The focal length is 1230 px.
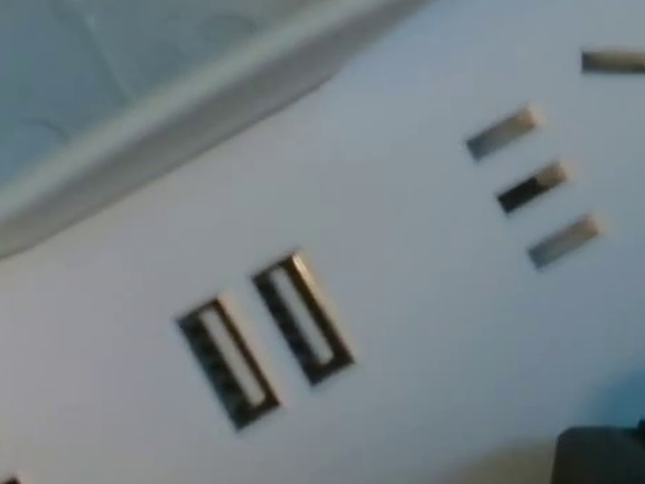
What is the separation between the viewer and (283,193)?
0.130 metres

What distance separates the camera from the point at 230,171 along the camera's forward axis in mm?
129

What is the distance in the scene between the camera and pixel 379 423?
130 mm

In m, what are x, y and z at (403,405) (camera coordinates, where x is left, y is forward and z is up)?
(-0.008, 0.131, -0.017)

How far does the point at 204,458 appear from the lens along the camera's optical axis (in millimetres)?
126

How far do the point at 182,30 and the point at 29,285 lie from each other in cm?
3.2

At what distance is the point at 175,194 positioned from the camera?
0.128 metres

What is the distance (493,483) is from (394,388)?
0.014m

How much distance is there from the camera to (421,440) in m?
0.131

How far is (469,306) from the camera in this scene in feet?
0.437

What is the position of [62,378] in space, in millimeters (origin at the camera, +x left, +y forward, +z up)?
(26, 124, -14)

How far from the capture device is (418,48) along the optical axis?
134mm

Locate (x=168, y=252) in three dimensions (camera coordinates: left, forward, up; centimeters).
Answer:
(1.6, 12.7, -0.1)

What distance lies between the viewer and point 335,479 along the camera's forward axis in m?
0.129
